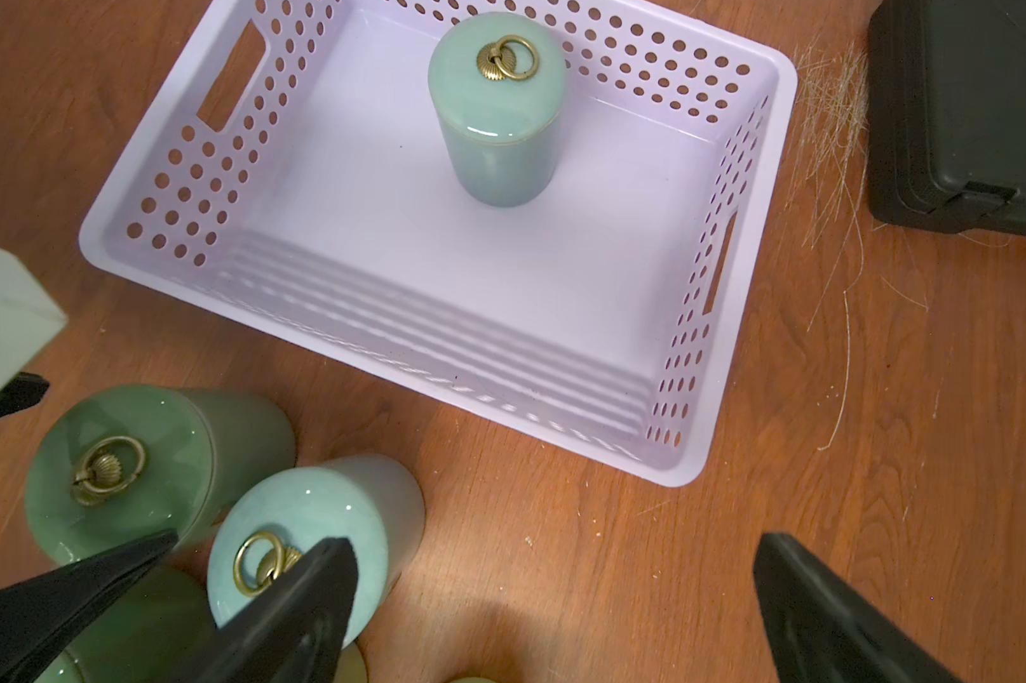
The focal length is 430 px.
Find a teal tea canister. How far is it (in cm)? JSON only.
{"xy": [495, 63], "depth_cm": 23.2}
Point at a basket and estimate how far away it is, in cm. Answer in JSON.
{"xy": [554, 314], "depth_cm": 30.6}
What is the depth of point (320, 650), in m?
0.085
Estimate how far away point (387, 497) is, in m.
0.226
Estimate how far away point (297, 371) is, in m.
0.289
